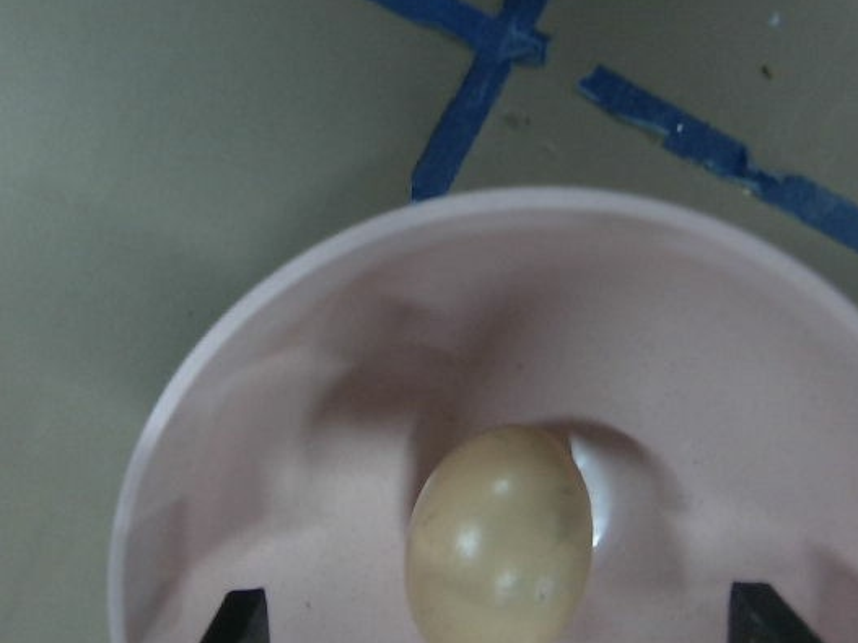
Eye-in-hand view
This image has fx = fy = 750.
[request] In which direction and by how much should the end effector translate sideways to align with the egg? No need to be exact.
[reply] Right: 2 mm
[request] Looking at the wrist feed, should the fingers be moved up or down to point at the egg?
[reply] Up
